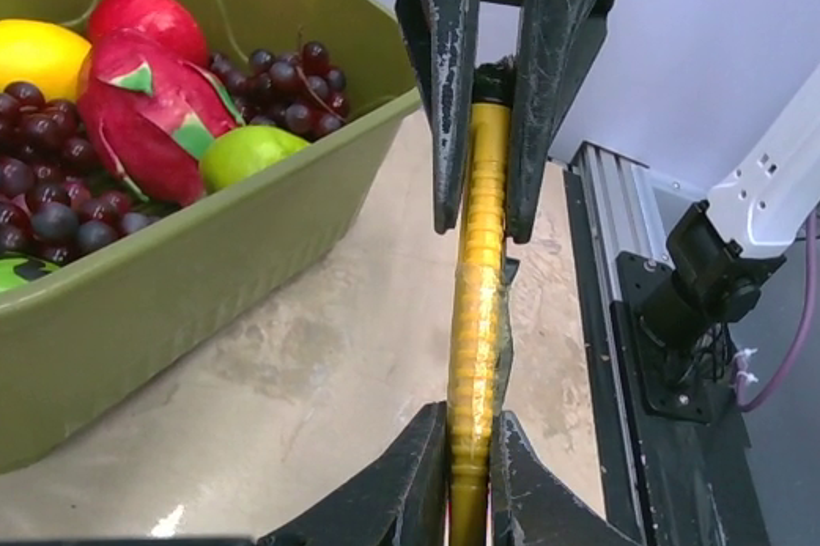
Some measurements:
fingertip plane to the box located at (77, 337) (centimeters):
8.3
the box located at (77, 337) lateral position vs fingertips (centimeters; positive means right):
-16.9
